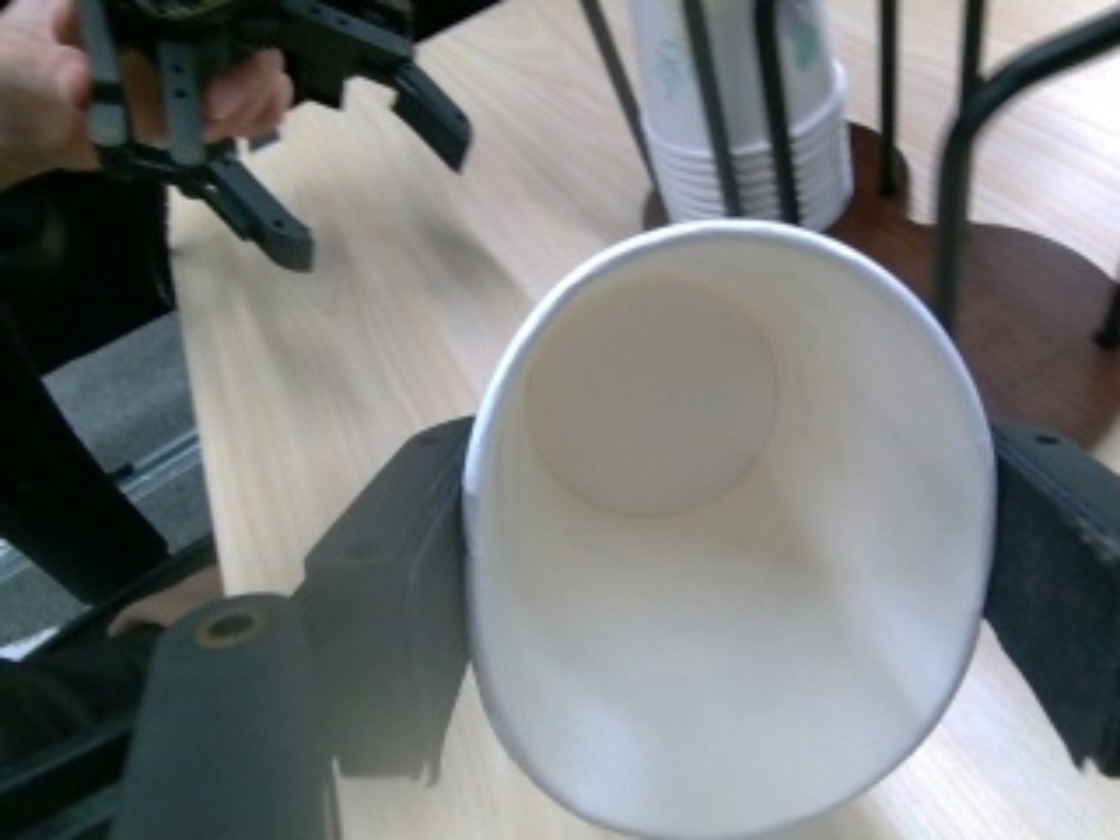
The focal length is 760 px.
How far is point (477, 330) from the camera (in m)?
0.313
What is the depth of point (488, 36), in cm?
49.2
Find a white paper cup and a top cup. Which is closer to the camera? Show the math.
White paper cup: pixel (729, 470), depth ≈ 16.0 cm
Top cup: pixel (666, 61), depth ≈ 23.6 cm
Comparison: 16.0 < 23.6
Closer: white paper cup
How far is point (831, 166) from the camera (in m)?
0.267
